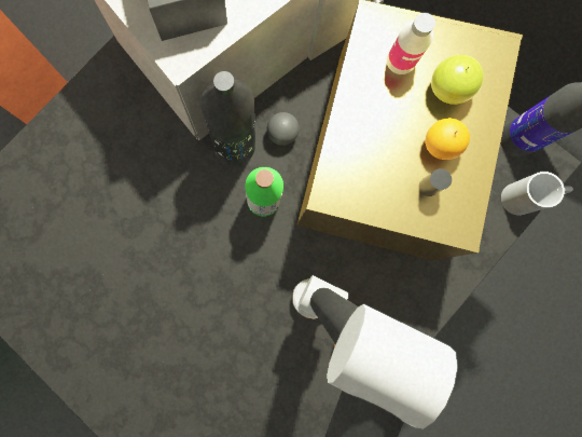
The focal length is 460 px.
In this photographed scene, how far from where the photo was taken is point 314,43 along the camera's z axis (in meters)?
0.948

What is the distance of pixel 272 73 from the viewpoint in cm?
95.2

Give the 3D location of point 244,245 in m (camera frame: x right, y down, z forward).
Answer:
(-0.098, 0.056, 0.949)

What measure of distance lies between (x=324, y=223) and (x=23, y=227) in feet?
2.068

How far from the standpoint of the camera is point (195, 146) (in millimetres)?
973

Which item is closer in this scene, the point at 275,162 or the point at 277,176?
the point at 277,176

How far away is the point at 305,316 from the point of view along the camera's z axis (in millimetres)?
905

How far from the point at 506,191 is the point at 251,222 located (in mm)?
516

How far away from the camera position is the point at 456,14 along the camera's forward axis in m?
1.414

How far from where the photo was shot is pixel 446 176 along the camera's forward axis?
734 millimetres

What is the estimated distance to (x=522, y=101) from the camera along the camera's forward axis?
152.8cm

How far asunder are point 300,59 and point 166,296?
1.882 feet

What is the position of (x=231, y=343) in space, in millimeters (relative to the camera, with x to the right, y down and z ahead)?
(-121, 251, 917)

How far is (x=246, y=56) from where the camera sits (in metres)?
0.798

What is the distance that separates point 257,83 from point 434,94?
34.1 centimetres

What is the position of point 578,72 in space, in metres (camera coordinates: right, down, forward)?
(0.743, -0.380, 1.303)

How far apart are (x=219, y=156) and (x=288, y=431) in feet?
1.841

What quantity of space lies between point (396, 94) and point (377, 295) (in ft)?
1.285

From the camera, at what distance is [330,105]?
39.34 inches
